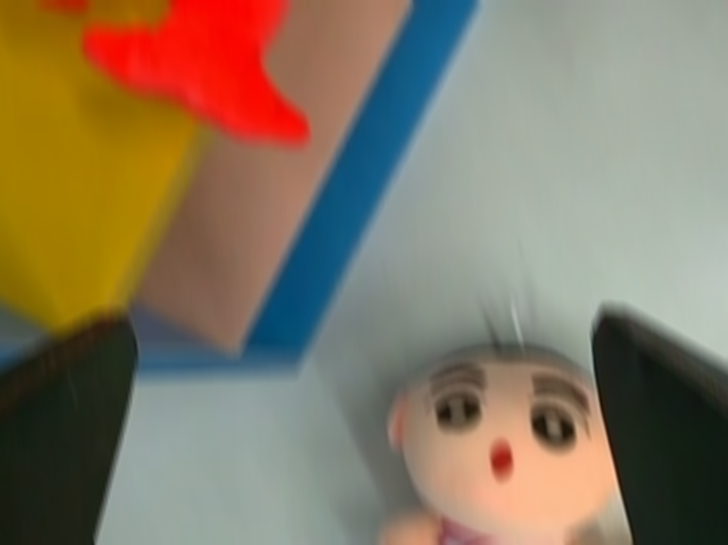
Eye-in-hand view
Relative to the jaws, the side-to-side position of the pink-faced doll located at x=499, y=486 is 6.9 cm to the right.
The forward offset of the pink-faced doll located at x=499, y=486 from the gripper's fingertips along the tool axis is 7.7 cm.
